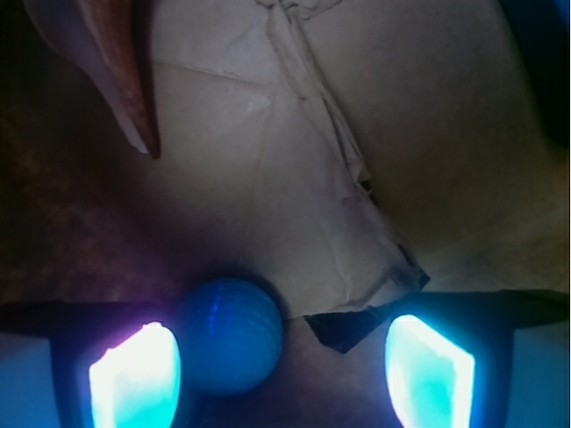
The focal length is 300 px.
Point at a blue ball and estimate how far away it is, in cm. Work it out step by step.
Position in the image: (234, 334)
Edges: (219, 279), (241, 392)
Apparent span = √((241 - 219)² + (392 - 279)²) = 115 px
Real span ≈ 3.9 cm
Depth = focal length × real span / apparent span = 300 × 3.9 / 115 = 10.2 cm
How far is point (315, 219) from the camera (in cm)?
10.2
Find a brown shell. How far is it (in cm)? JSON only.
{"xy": [108, 62], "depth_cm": 7.5}
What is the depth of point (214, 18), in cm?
7.8
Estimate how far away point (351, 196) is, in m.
0.095
